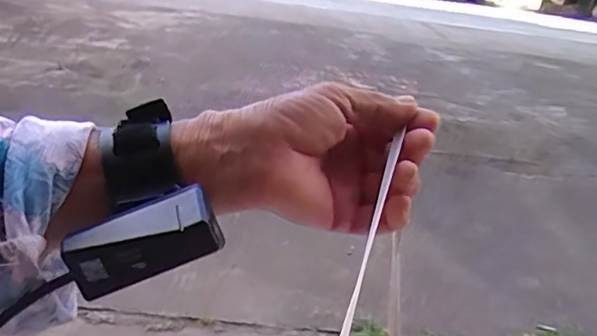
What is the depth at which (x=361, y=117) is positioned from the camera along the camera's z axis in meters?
0.327

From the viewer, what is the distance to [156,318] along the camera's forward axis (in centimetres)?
105.8

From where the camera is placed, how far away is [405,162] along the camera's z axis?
31.1 centimetres

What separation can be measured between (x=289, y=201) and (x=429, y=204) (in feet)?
4.810

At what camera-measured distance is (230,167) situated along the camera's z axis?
286 mm

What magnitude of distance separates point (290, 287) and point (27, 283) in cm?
101.3

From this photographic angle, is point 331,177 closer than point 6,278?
No

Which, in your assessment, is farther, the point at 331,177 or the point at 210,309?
the point at 210,309

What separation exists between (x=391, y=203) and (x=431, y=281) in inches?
39.80

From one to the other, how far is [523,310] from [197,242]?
1.159m

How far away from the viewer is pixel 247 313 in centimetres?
112.1

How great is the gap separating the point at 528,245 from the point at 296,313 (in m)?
0.766

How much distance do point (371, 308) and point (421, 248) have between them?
303 millimetres

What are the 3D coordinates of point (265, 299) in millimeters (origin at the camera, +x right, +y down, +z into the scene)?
(-70, 280, 1193)

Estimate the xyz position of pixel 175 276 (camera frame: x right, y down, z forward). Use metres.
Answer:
(-0.275, 0.241, 1.243)

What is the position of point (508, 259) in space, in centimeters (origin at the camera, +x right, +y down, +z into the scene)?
(56.0, 24.6, 150.6)

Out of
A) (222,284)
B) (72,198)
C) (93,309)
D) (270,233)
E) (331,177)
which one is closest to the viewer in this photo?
(72,198)

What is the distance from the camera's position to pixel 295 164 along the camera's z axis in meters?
0.297

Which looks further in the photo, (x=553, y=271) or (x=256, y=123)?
(x=553, y=271)

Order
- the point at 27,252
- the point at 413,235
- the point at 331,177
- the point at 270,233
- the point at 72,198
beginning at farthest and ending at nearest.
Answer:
the point at 413,235 > the point at 270,233 > the point at 331,177 > the point at 72,198 > the point at 27,252

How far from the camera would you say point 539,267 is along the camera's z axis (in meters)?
1.451

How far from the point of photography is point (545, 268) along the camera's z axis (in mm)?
1440

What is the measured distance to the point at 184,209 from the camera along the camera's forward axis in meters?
0.252
